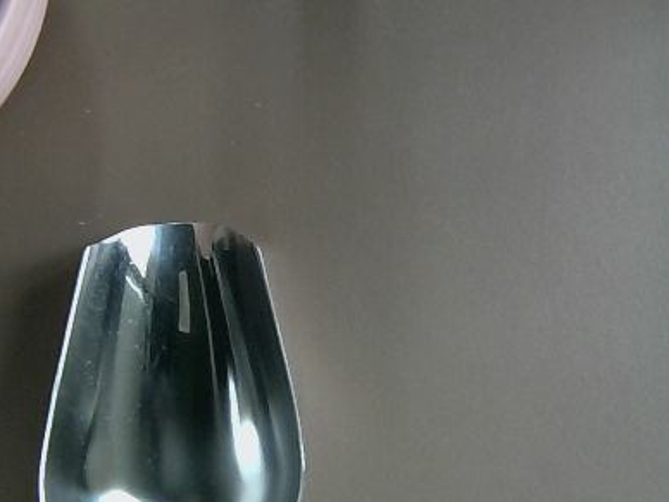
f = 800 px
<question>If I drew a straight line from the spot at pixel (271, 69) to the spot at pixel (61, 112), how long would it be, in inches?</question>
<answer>3.5</answer>
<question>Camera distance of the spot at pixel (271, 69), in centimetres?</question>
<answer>33.6</answer>
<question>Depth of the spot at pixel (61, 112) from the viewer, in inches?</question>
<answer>13.1</answer>
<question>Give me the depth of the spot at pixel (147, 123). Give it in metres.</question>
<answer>0.334</answer>
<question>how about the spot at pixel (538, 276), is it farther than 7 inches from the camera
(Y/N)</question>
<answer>Y</answer>
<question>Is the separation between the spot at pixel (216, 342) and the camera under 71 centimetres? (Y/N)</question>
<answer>Y</answer>
